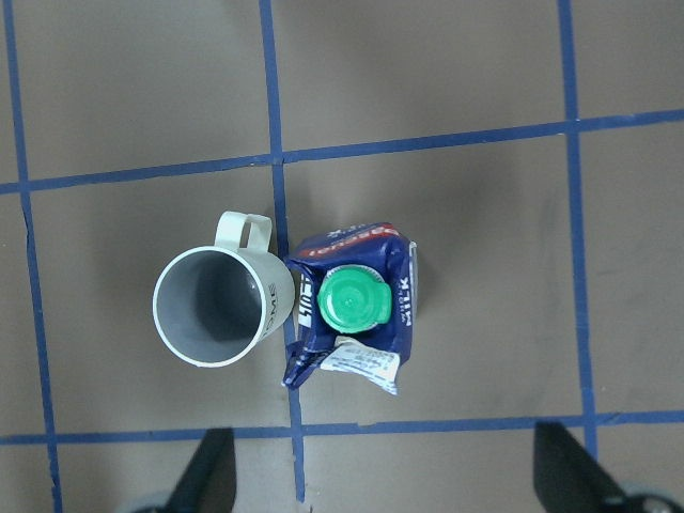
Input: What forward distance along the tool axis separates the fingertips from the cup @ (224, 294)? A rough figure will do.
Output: Approximately 27 cm.
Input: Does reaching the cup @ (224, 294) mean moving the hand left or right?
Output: Left, no doubt.
